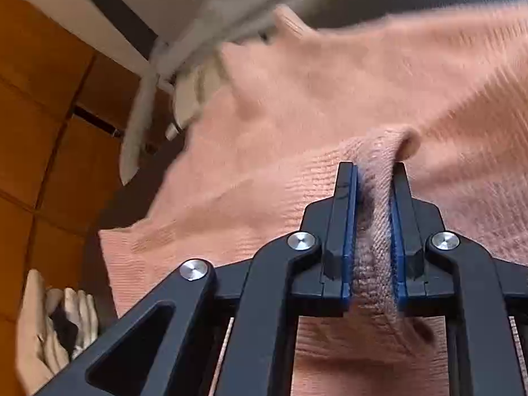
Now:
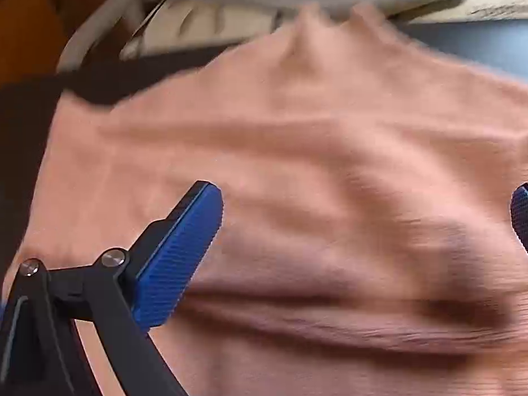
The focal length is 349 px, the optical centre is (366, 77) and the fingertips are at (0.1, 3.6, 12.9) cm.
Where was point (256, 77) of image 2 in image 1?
[224, 136]
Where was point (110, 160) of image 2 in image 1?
[149, 268]
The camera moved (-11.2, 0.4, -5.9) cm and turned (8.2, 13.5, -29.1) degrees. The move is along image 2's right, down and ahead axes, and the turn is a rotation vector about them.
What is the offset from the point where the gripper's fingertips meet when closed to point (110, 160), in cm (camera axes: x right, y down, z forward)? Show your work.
In image 1: (149, 268)
Lens distortion: too large to triangulate
Depth ≈ 21.9 cm
Right of the camera ≈ -20.7 cm
Down from the camera ≈ 6.7 cm
From the fingertips = (right, down, depth) − fingertips = (-20.7, 6.7, 21.9) − (0.1, 3.6, 12.9) = (-20.8, 3.1, 9.0) cm
Would closing now pinch that exact spot? no
